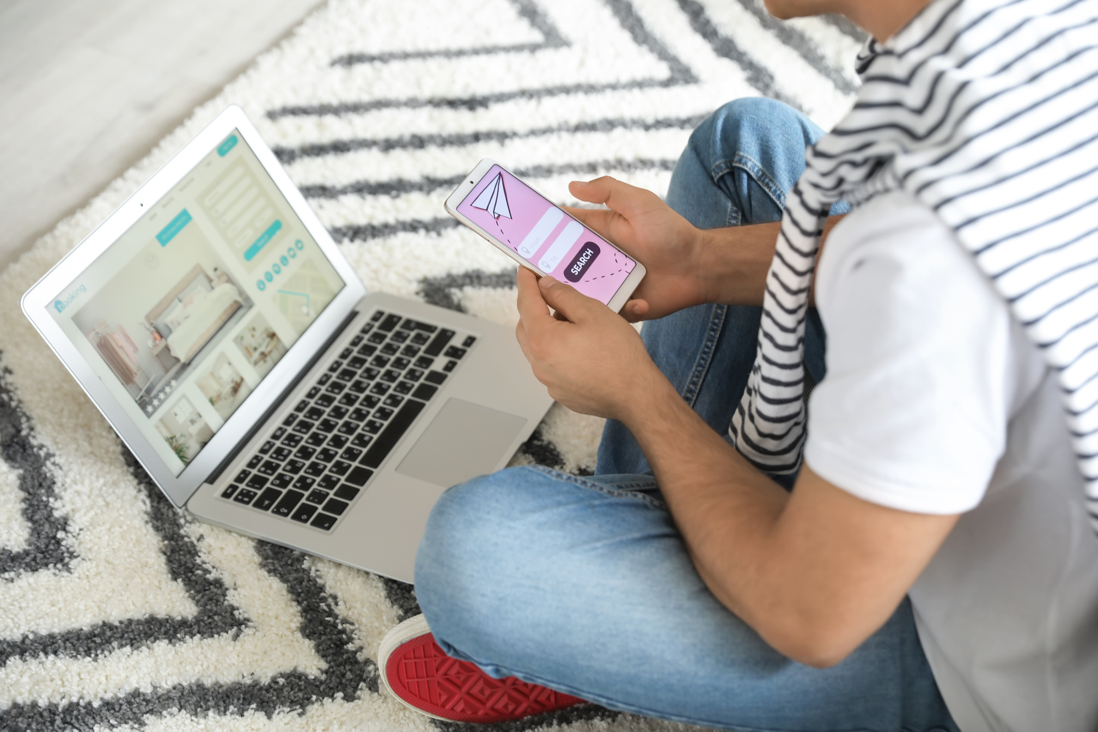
size check: the white smartphone at (542, 235) or the laptop at (277, 360), which wins?
laptop
distance camera the white smartphone at (542, 235)
I need it in inches. Leave out the unit.
38.2
Measure the laptop at (277, 360) to the laptop keyboard at (348, 420), straight line. I need it in inches. Leave out the unit.
3.3
